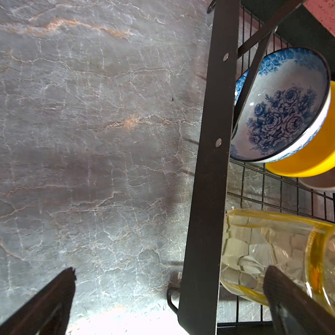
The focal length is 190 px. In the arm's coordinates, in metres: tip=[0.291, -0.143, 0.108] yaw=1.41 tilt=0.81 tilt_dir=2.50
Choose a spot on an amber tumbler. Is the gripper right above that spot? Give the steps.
Amber tumbler: at (282, 253)
Going straight down, the gripper lands at: (121, 249)
Offset right in the picture ≈ 0.098 m
Offset up in the picture ≈ 0.004 m
Picture right, in the arm's axes = (cos(yaw), sin(yaw)) = (cos(1.41), sin(1.41)) = (0.160, 0.987)
Picture up, in the arm's axes = (-sin(yaw), cos(yaw)) = (-0.987, 0.160)
Move = offset right · picture right + offset up · picture up = 0.098 · (0.160, 0.987) + 0.004 · (-0.987, 0.160) = (0.012, 0.097) m
Goal = tip + move = (0.291, -0.143) + (0.012, 0.097) = (0.303, -0.046) m
Distance to move = √(0.012² + 0.097²) = 0.098 m
Lined up (within 0.02 m)? 0.098 ≥ 0.02, so no
